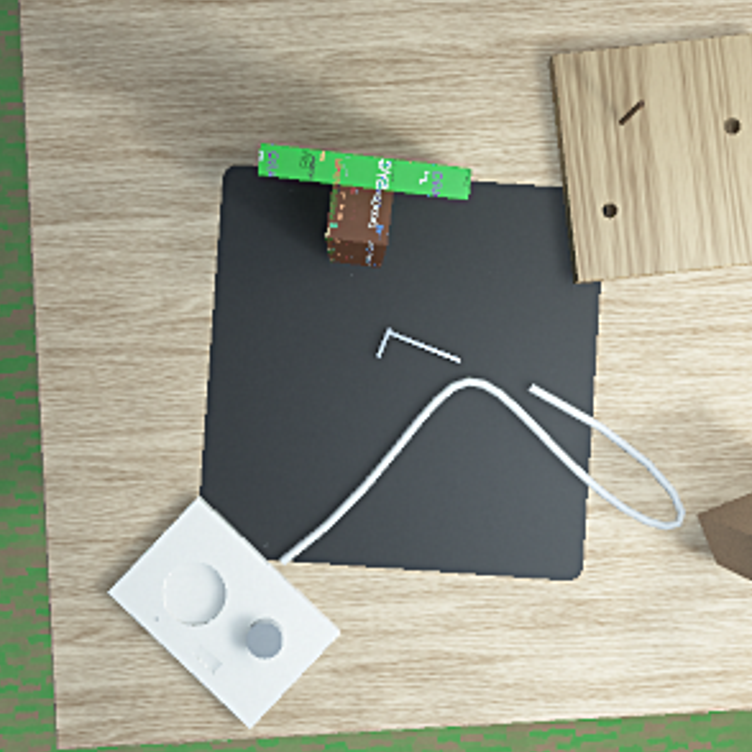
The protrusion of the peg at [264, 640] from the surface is 1.5 centimeters.
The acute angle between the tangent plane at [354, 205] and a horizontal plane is 0°.
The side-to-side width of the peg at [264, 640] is 2.8 centimeters.
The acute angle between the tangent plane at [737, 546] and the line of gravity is 0°.
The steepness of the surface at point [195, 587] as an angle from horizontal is 0°.
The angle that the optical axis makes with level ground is 88°.
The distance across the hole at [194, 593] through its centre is 5.1 centimeters.
